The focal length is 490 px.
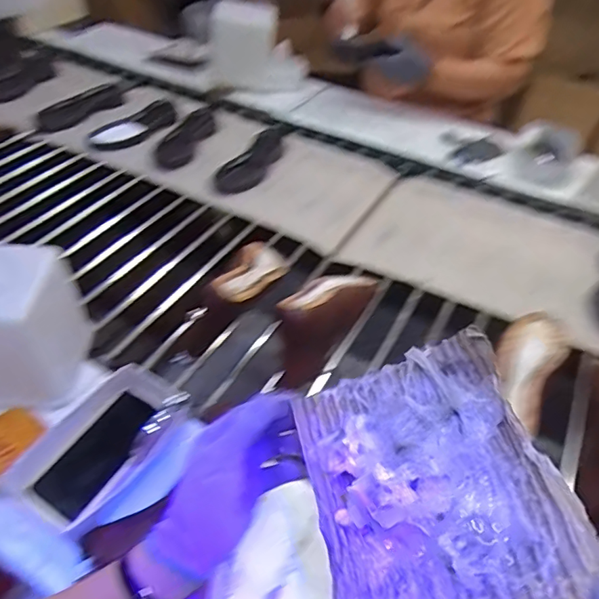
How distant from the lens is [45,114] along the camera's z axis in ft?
4.12

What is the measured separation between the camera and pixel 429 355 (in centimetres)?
34.9

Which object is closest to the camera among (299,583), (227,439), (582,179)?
(227,439)

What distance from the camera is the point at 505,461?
29.7cm

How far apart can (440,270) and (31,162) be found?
975mm

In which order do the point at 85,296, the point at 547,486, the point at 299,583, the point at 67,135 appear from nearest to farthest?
1. the point at 547,486
2. the point at 299,583
3. the point at 85,296
4. the point at 67,135

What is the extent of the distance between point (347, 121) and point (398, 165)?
23.0 centimetres

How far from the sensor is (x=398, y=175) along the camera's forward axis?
117.4cm

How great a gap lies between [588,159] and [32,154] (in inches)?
50.06

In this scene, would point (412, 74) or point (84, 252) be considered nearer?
point (84, 252)

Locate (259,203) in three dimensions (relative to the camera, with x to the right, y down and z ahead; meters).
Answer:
(-0.086, -0.204, 1.056)

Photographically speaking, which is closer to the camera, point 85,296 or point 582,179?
point 85,296

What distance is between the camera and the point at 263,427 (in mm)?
372

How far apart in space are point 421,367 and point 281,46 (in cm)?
124.7

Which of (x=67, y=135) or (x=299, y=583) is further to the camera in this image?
(x=67, y=135)

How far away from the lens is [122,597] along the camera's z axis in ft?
1.12

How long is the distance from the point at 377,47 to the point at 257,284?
789 mm

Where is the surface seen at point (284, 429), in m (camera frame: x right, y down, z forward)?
(-0.012, 0.101, 0.379)

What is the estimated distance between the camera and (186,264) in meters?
0.91

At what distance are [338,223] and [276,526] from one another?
0.64m

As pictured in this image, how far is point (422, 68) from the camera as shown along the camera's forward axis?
126.8 cm

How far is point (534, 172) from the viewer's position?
1.13 meters

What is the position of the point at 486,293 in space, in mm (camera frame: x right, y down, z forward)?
(337, -10, 892)
